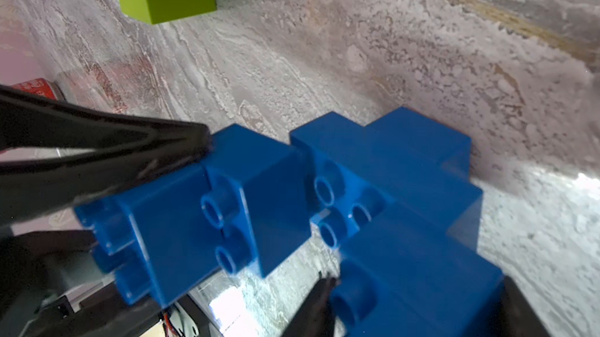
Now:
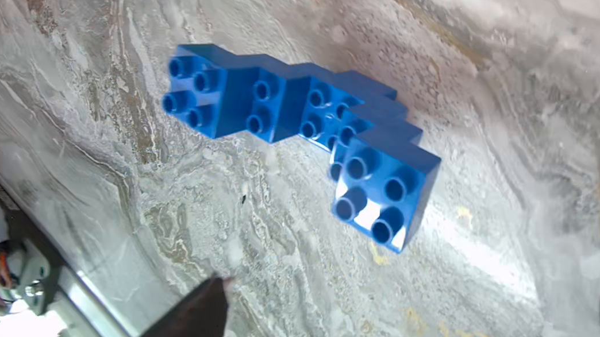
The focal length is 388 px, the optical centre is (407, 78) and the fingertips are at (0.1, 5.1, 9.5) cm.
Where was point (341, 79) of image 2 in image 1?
[371, 136]
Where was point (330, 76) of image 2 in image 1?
[354, 137]
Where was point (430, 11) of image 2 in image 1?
out of view
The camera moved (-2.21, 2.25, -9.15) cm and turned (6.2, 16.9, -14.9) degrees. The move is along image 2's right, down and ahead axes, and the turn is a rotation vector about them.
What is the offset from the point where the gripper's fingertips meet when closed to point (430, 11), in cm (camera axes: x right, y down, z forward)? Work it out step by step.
Same point in image 1: out of view, so can't triangulate
Depth ≈ 21.0 cm
Right of the camera ≈ 1.2 cm
Down from the camera ≈ -3.4 cm
Offset = (right, down, depth) - fingertips = (1.2, -3.4, 21.0) - (0.1, 5.1, 9.5) = (1.1, -8.5, 11.5) cm
Between the fingers? no
